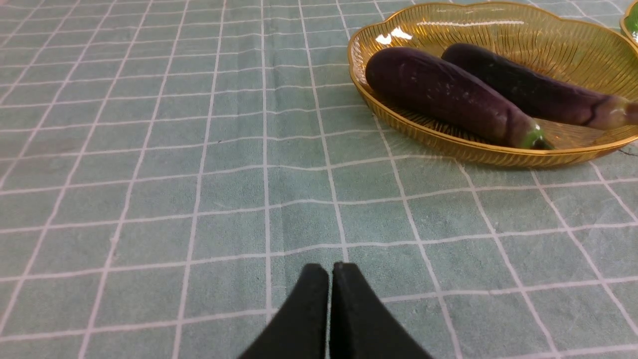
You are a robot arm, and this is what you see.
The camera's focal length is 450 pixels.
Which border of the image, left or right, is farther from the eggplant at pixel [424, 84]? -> Left.
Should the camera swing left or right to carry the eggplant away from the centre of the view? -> Left.
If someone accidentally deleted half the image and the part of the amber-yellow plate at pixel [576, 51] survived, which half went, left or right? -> Left.
